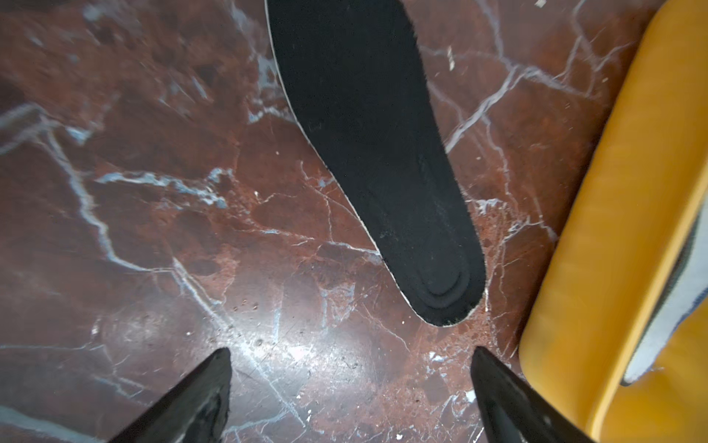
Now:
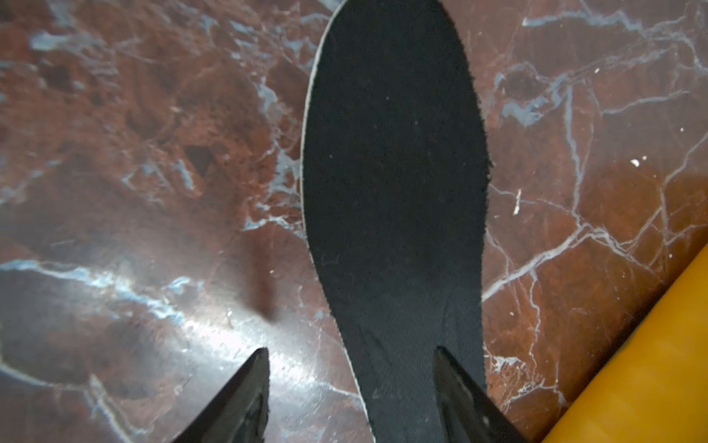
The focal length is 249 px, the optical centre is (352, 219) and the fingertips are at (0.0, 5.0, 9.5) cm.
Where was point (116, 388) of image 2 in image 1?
[192, 267]
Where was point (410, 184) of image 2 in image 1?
[358, 57]
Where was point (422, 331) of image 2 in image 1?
[404, 177]
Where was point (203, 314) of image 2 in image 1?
[238, 196]
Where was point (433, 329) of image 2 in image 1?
[412, 174]
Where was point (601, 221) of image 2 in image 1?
[529, 60]
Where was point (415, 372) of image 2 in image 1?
[410, 217]
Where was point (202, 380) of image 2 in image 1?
[251, 252]
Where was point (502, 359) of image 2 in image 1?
[484, 202]
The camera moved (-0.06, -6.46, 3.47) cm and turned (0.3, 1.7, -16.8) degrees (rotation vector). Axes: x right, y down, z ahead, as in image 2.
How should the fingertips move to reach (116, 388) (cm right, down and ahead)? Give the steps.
Match in image 1: (192, 267)
Lens distortion: small
Corrected for the turn = (192, 267) rotated by (-0.3, -1.7, 16.8) degrees = (174, 219)
Parallax in y = 219 - 388 = -169 px
Pixels from centre = 219 - 219 = 0 px
Depth = (focal length · move down - pixels from centre · move ahead) / parallax = (249 · (-6.46) - 0 · 3.47) / (-169) = (-1608.54 - 0) / (-169) = -1608.54 / (-169) = 9.5 cm
Right of the camera ≈ -9.1 cm
Down from the camera ≈ 6.1 cm
Offset = (right, down, depth) - fingertips = (-9.1, 6.1, 9.5) - (0.0, 5.0, 9.5) = (-9.1, 1.1, 0.0) cm
Would closing now pinch that exact spot? no
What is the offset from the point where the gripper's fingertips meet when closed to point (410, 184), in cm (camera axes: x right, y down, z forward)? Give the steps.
Match in image 1: (358, 57)
Lens distortion: small, but non-square pixels can throw off triangulation
Depth by eye ≈ 10.2 cm
Right of the camera = (x - centre x) · depth / focal length = (410 - 352) · 10.2 / 249 = 2.4 cm
Down from the camera = (y - centre y) · depth / focal length = (184 - 219) · 10.2 / 249 = -1.4 cm
Offset = (right, down, depth) - fingertips = (2.4, -1.4, 10.2) - (0.0, 5.0, 9.5) = (2.4, -6.4, 0.7) cm
Would closing now pinch that exact spot? no
